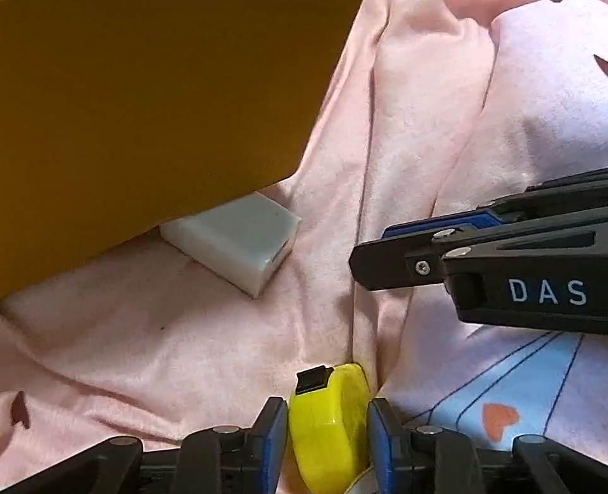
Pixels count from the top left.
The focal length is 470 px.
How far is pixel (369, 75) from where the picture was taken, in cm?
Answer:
About 24.9 centimeters
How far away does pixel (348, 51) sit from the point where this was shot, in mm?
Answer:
About 271 millimeters
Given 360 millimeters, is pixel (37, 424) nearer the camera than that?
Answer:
Yes
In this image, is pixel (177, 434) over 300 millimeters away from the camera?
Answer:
No
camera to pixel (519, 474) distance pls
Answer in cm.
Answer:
About 8.0 centimeters
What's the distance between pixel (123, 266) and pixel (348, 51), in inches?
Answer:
About 7.1 inches
